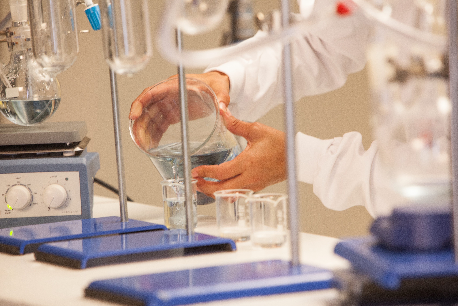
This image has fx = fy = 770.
Query: Is the breadth of the glass beaker located at (168, 130) smaller than 0.051 m?
Result: no
Query: How wide do my fingers need to spread to hold the small glass beaker located at (268, 219)? Roughly is fine.
Result: 0.04 m
Query: Camera-to-glass beaker located at (168, 130) range? Roughly is fine.
Result: 1.06 m
Query: Say the depth of the small glass beaker located at (268, 219). Roughly is fine.
Result: 0.89 m
Query: How long does the blue base plate located at (129, 248) measure from end to end? Roughly is fine.
Result: 0.22 m
Query: dist the small glass beaker located at (268, 219) to the glass beaker located at (168, 130)? Roughly is fine.
Result: 0.24 m
